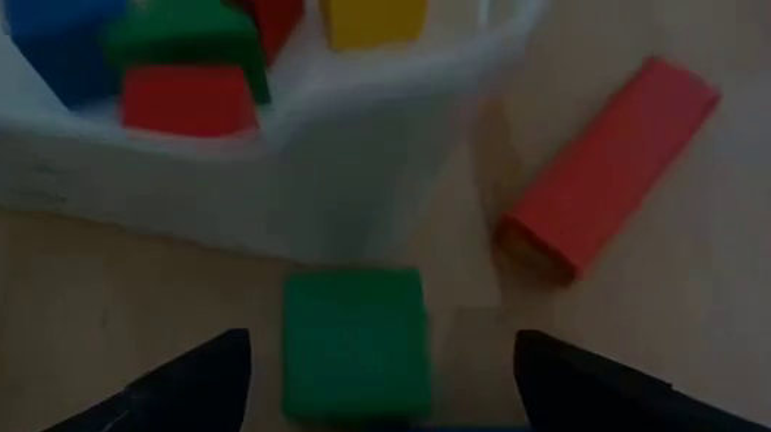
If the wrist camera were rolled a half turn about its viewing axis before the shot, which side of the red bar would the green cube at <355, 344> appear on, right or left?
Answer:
right
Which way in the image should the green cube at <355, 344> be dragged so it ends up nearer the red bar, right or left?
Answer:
right
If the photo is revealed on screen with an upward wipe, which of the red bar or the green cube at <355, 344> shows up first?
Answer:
the green cube
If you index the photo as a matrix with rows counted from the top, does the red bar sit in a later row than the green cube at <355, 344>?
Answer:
no
